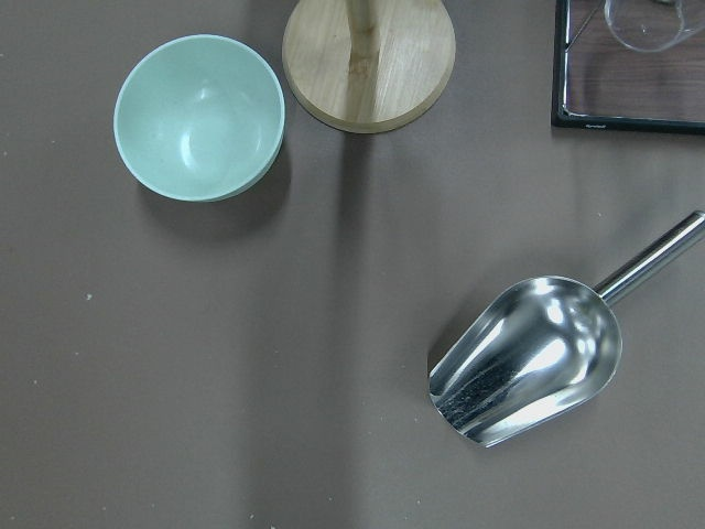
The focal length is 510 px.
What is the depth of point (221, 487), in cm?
41.3
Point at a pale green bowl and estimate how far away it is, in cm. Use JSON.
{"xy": [201, 117], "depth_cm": 44.2}
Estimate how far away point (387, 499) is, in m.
0.404
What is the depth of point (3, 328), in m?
0.441
